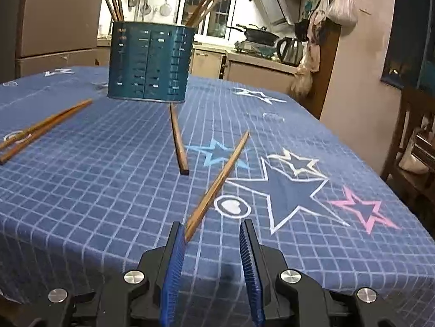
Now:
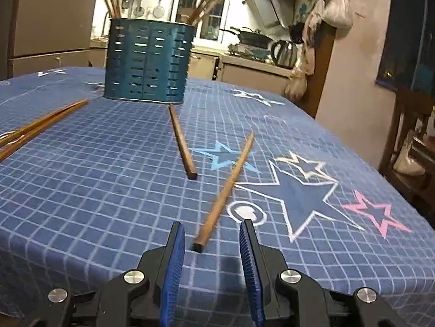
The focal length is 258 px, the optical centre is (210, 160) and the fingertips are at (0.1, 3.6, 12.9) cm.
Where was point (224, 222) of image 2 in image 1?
[210, 215]
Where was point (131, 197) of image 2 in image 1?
[126, 191]
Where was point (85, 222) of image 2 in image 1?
[84, 212]
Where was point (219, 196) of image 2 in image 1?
[208, 190]
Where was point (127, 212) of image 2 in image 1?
[122, 204]
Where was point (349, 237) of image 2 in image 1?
[332, 232]
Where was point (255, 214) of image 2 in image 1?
[240, 208]
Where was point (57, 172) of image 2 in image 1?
[61, 168]
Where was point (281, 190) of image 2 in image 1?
[269, 186]
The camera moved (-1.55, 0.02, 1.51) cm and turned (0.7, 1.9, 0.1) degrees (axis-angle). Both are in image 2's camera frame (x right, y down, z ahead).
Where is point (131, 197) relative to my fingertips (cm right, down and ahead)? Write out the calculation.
Same point in image 1: (126, 191)
Lens distortion: small
Corrected for the turn = (126, 191) rotated by (-0.7, -1.9, -0.1) degrees = (116, 195)
Disparity in x = 116 - 131 = -15 px
Pixels from centre = 116 - 210 = -94 px
Depth = (focal length * move right - pixels from centre * move ahead) / disparity = (258 * (-1.55) - (-94) * 1.51) / (-15) = (-399.9 - (-141.94)) / (-15) = -257.96 / (-15) = 17.2 cm
Right of the camera ≈ -5.5 cm
Down from the camera ≈ 2.5 cm
From the fingertips = (right, down, depth) - fingertips = (-5.5, 2.5, 17.2) - (0.1, 3.6, 12.9) = (-5.6, -1.1, 4.3) cm
Between the fingers? no
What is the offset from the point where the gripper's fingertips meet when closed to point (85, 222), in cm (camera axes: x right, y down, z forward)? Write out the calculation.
Same point in image 1: (84, 212)
Lens distortion: too large to triangulate
Depth by eye ≈ 13.8 cm
Right of the camera ≈ -7.4 cm
Down from the camera ≈ 3.7 cm
From the fingertips = (right, down, depth) - fingertips = (-7.4, 3.7, 13.8) - (0.1, 3.6, 12.9) = (-7.5, 0.1, 0.9) cm
Between the fingers? no
